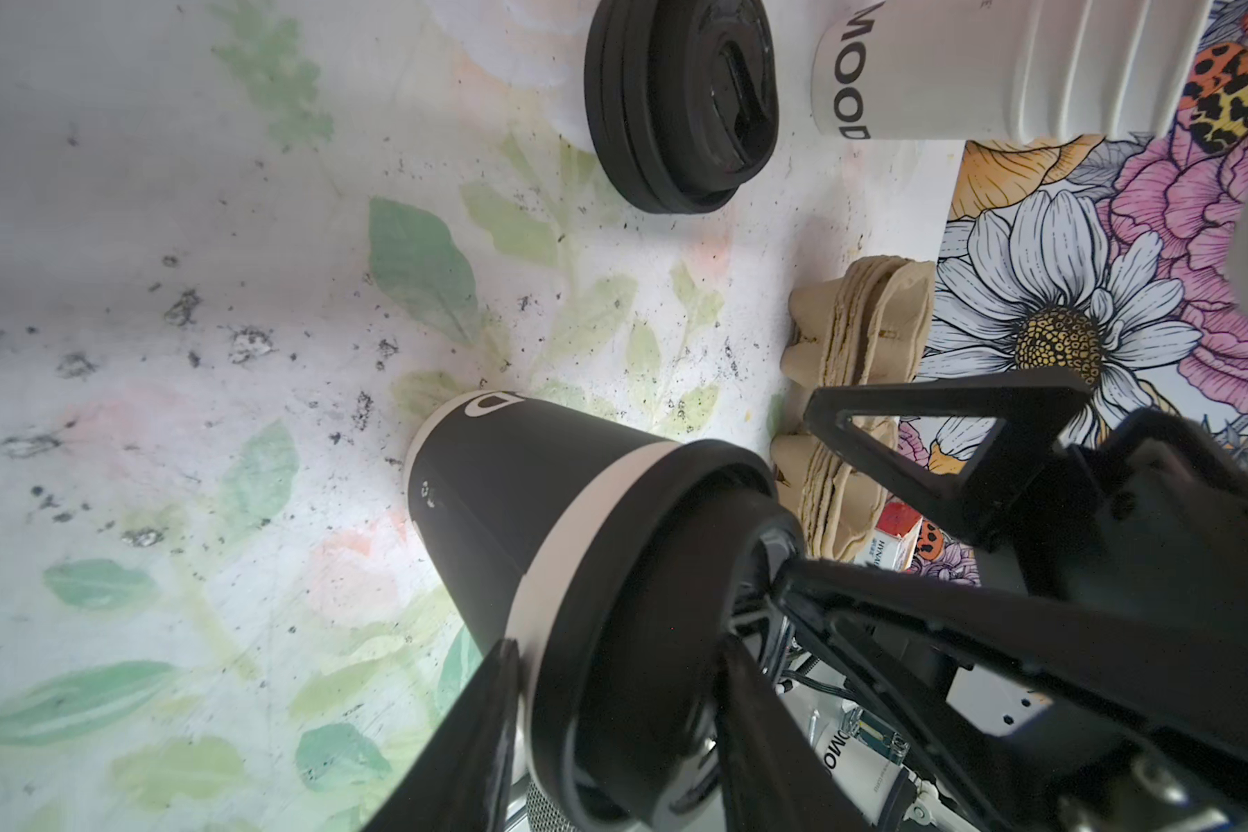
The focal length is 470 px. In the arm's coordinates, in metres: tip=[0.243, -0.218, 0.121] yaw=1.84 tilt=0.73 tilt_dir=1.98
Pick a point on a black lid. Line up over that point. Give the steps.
Black lid: pixel (679, 59)
Going straight down, the gripper lands at: (621, 667)
Gap right in the image ≈ 0.100 m
Gap up in the image ≈ 0.127 m
Image right, in the arm's axes = (cos(yaw), sin(yaw)) = (cos(1.84), sin(1.84)) = (-0.266, 0.964)
Image up, in the arm's axes = (-sin(yaw), cos(yaw)) = (-0.964, -0.266)
Move = gap right * image right + gap up * image up = 0.100 * (-0.266, 0.964) + 0.127 * (-0.964, -0.266) = (-0.149, 0.063) m
Target = tip + move = (0.243, -0.218) + (-0.149, 0.063) = (0.094, -0.155) m
Distance to move = sqrt((-0.149)^2 + 0.063^2) = 0.162 m
Lined up before moving (within 0.02 m)? 0.162 >= 0.02, so no
